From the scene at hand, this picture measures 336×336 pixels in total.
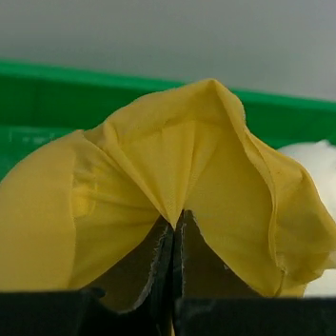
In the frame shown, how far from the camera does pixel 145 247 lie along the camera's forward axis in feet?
0.344

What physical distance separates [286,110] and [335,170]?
0.109 metres

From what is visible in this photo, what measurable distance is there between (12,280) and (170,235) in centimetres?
5.7

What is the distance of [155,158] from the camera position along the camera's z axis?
0.136 meters

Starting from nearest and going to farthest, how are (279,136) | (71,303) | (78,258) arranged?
(71,303), (78,258), (279,136)

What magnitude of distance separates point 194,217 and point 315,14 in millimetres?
239

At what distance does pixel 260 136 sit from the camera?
1.176 ft

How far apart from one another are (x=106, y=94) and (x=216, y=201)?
16.1cm

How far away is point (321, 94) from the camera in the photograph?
16.67 inches

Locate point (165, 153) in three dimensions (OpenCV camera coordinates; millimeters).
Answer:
(-1, -5, 137)

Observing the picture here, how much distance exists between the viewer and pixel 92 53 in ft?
0.875

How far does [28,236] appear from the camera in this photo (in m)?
0.133

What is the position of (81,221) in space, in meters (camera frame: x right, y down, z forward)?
(-0.030, 0.018, 0.133)

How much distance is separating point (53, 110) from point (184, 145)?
170 mm

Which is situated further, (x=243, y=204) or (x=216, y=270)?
(x=243, y=204)

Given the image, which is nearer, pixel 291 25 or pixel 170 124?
pixel 170 124

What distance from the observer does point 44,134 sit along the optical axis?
29.7 centimetres

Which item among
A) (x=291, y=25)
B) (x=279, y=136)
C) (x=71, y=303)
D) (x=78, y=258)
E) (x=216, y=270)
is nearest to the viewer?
(x=71, y=303)

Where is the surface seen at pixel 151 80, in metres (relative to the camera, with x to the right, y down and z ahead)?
(-0.012, -0.068, 0.288)

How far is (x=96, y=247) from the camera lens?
13.3 centimetres

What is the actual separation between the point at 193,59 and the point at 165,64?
24 mm

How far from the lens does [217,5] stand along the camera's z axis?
25.4 centimetres
